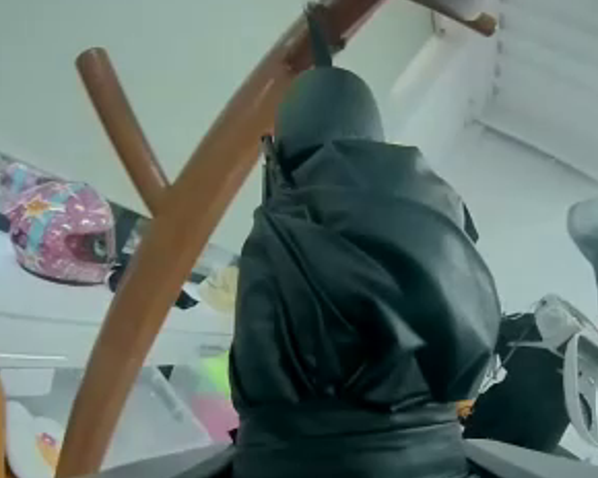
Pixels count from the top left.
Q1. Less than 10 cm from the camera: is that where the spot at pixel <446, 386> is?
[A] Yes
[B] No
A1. A

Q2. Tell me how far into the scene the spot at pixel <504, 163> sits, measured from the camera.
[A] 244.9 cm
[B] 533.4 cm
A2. A

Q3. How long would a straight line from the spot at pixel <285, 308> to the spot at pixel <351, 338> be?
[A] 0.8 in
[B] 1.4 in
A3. A

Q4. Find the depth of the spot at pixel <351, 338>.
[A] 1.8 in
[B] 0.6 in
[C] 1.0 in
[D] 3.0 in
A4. D

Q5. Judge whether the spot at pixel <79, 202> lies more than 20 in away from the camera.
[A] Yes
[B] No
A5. A

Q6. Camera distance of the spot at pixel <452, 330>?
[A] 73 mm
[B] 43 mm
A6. A

